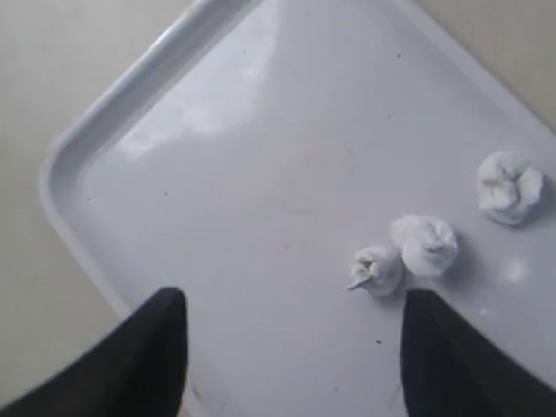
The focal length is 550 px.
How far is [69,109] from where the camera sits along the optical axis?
28.2 cm

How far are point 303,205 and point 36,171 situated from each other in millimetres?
142

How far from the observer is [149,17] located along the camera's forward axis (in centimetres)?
27.0

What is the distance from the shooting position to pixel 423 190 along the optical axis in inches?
9.03

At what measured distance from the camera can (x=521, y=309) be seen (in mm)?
218

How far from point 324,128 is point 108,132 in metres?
0.107

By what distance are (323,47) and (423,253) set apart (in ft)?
0.329

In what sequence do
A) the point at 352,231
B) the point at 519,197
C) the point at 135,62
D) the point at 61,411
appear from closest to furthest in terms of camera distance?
the point at 61,411, the point at 519,197, the point at 352,231, the point at 135,62

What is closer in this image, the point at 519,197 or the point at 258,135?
the point at 519,197

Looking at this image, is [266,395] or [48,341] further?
[48,341]

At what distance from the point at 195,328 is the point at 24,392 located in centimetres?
10.2

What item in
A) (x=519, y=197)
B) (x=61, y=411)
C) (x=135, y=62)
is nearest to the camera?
(x=61, y=411)

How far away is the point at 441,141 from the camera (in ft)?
0.746

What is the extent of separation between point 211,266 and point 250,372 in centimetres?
5.0

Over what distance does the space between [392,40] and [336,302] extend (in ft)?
0.380

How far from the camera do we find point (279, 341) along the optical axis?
24.8 centimetres

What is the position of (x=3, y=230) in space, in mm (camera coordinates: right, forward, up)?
(-141, 292, -11)

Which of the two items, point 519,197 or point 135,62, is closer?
point 519,197

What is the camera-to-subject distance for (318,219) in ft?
0.796

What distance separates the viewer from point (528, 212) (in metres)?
0.217

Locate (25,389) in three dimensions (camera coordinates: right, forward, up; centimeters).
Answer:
(-12.7, 29.0, -9.1)

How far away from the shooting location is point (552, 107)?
0.217 metres

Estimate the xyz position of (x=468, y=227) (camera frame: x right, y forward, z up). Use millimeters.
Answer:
(78, 224, -8)
